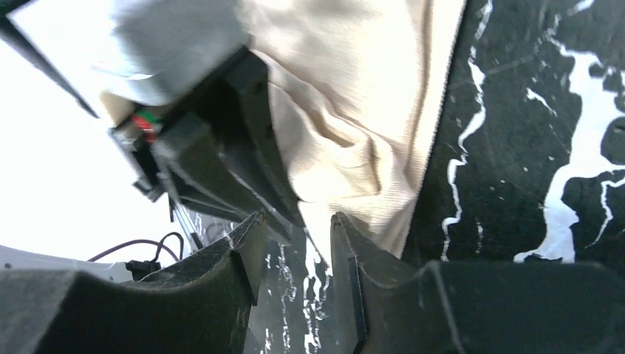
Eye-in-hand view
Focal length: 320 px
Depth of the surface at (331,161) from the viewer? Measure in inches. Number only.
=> 6.6
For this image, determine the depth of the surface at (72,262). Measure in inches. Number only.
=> 14.7
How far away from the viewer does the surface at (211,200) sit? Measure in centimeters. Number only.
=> 19.2
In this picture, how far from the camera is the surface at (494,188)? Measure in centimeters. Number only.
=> 11.3
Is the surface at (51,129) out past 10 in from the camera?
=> Yes.
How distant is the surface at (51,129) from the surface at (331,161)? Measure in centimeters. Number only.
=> 65.5
